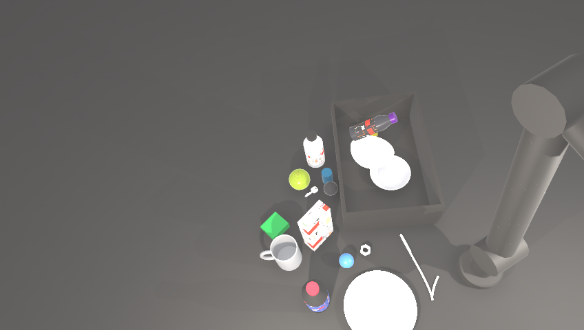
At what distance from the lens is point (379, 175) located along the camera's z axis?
1.182 meters

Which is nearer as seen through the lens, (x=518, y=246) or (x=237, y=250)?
(x=518, y=246)

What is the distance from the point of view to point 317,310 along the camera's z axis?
3.235 ft

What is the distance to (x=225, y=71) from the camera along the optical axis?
149.4 cm

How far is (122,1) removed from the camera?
1.805 meters

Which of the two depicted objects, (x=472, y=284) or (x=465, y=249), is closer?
(x=472, y=284)

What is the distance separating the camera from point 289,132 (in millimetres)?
1316

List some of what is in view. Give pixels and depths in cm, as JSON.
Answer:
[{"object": "bottle", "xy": [315, 295], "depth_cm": 91.0}, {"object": "ball", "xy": [346, 260], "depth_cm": 104.0}, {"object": "box", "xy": [316, 225], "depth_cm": 97.7}]

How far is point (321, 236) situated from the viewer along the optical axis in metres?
1.069

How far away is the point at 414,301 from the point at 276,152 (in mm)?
607

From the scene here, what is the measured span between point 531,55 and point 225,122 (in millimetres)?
1075

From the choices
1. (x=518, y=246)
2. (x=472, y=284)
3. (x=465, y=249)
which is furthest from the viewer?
(x=465, y=249)

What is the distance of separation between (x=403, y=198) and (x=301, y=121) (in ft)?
1.411

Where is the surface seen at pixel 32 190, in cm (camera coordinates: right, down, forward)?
(-90.4, 8.7, 135.4)

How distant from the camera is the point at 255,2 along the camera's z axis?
65.62 inches

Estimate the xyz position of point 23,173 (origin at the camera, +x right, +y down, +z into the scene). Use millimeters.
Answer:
(-961, 31, 1395)

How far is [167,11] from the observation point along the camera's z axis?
172.3 centimetres

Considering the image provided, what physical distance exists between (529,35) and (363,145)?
2.455ft
